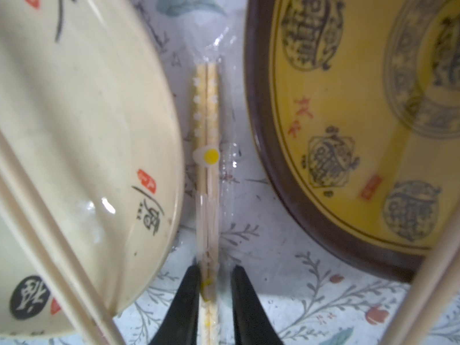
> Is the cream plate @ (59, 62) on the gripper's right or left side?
left
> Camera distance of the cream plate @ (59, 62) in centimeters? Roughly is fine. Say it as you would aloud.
seven centimetres
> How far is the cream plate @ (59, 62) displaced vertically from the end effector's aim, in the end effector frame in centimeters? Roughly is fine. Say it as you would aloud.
nine centimetres up
